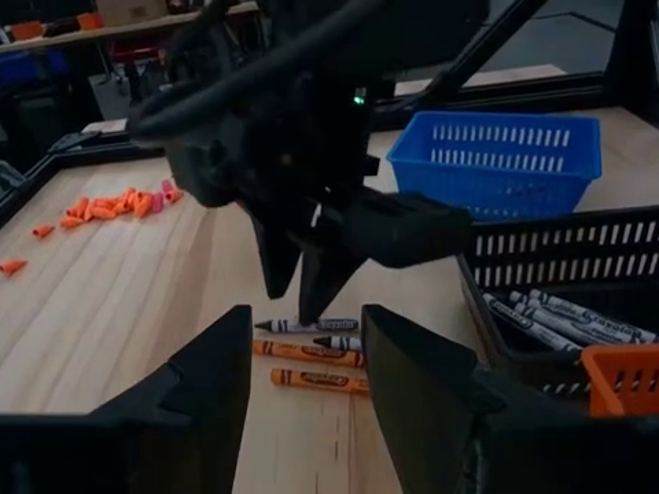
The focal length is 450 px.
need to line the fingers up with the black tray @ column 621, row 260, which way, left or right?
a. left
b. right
b
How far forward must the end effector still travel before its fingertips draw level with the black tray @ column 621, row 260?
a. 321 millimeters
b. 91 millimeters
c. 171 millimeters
c
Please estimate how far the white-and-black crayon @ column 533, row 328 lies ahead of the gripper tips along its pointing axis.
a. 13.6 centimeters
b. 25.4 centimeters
a
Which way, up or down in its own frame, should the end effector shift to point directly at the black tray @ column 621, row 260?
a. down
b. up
a
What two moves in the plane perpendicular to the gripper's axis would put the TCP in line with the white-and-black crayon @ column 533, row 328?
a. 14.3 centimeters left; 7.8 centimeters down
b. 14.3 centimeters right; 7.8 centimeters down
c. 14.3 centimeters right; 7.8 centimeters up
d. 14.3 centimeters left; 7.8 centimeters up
b
